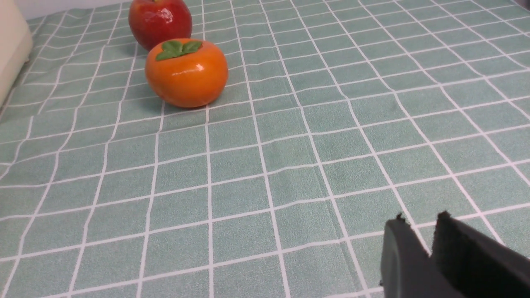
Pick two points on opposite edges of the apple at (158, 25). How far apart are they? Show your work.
Real size ~ 7.7 cm
Opposite edges: (129, 25), (192, 25)
Apparent size = 192 - 129 = 63 px
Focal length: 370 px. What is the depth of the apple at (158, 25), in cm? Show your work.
Distance = focal length * real size / apparent size = 370 * 7.7 / 63 = 45.2 cm
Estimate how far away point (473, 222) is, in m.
0.260
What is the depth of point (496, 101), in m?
0.356
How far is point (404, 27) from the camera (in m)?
0.493
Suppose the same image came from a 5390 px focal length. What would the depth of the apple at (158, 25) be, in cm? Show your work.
Distance = focal length * real size / apparent size = 5390 * 7.7 / 63 = 658.8 cm
